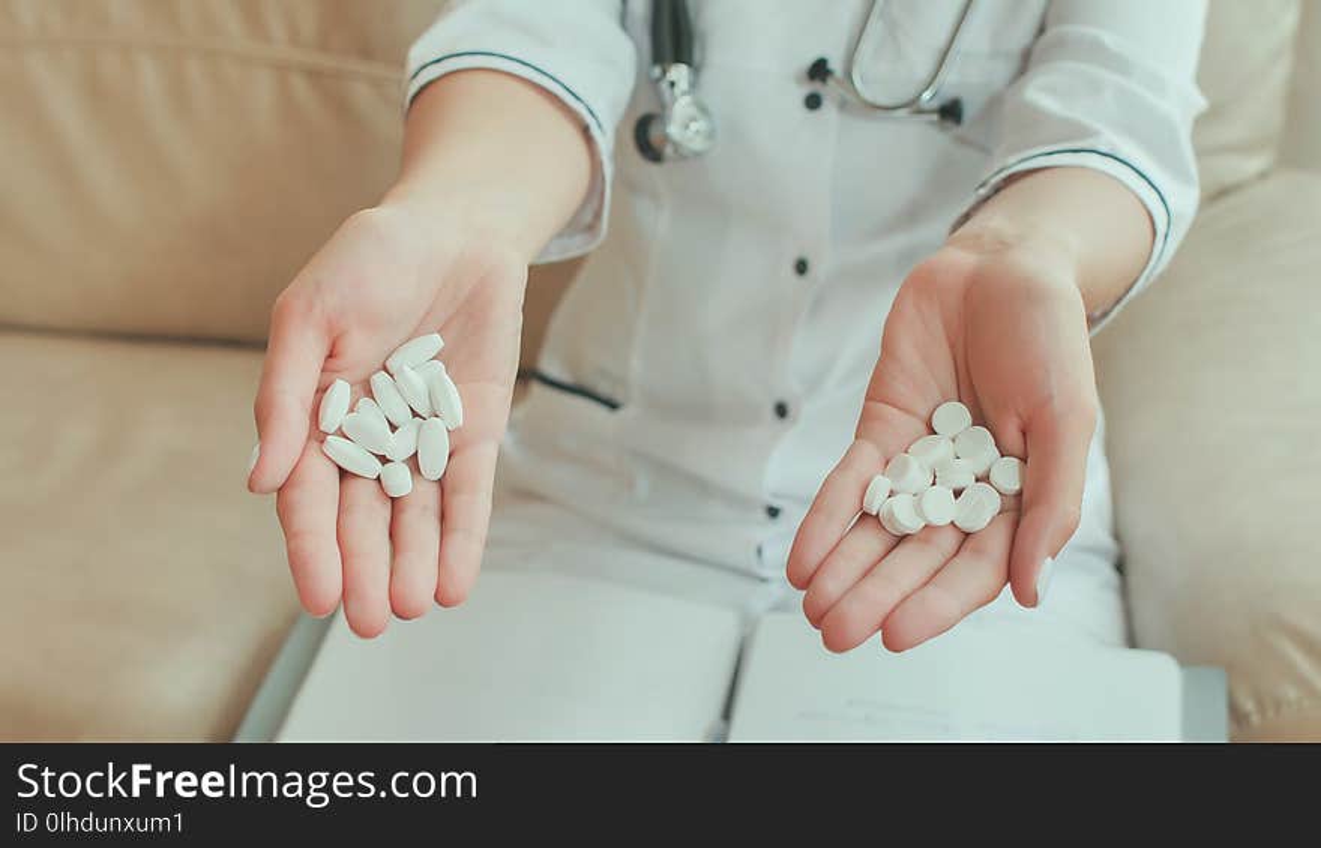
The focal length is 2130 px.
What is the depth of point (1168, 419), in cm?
96.0
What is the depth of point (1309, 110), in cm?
109.0
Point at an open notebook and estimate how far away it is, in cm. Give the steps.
Pixel: (698, 679)
Opposite edges: (308, 671), (1179, 694)
Apparent span = sqrt((1179 - 308)**2 + (694 - 671)**2) = 871 px
Actual span ~ 34.8 cm
Distance from the camera = focal length * actual span / apparent span = 2130 * 34.8 / 871 = 85.1 cm
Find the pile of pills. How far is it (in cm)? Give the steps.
Pixel: (397, 410)
Opposite edges: (347, 470), (443, 341)
Apparent span = sqrt((443 - 347)**2 + (470 - 341)**2) = 161 px
Actual span ~ 5.6 cm
Distance from the camera = focal length * actual span / apparent span = 2130 * 5.6 / 161 = 74.1 cm
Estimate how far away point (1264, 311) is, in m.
0.995
